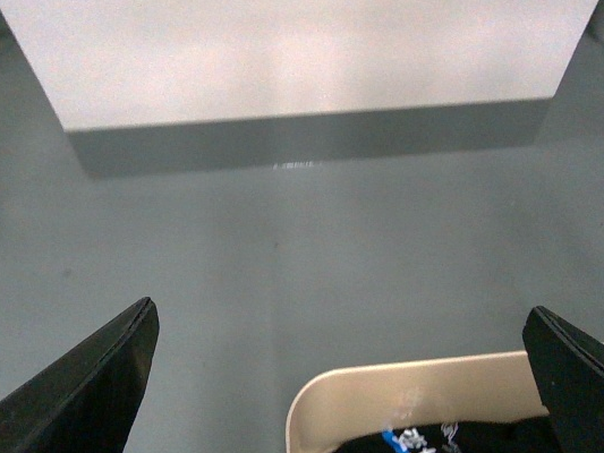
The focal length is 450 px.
### How far is point column 597, row 435 from where the picture was taken? A rough figure will do.
Estimated at 80 mm.

### Guess how far point column 585, row 406 is from the lens. A rough figure will do.
82 mm or so.

### how far is it point column 585, row 406 to point column 209, row 413
A rough figure will do.
Approximately 604 mm.

### What depth does the camera see point column 209, row 413 at? A rough figure will do.
Somewhere near 614 mm.

### How far does point column 584, row 409 sit from point column 352, row 437? A rough figure will do.
Around 511 mm.

